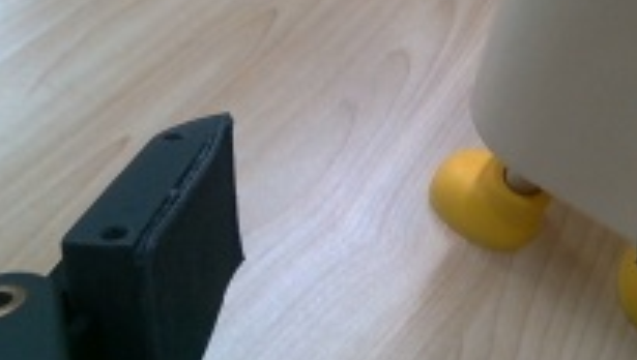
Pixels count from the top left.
Where along the depth axis is point [302, 215], counting from the camera?
Options: 16cm | 71cm | 43cm | 27cm
27cm
Give the depth of point [197, 305] relative to the camera.
Options: 38cm | 9cm | 18cm | 4cm
9cm
Please estimate how far point [293, 141] lies from point [517, 243].
Options: 10cm | 16cm | 6cm
10cm
Say the depth of point [517, 243].
Options: 18cm | 26cm
26cm
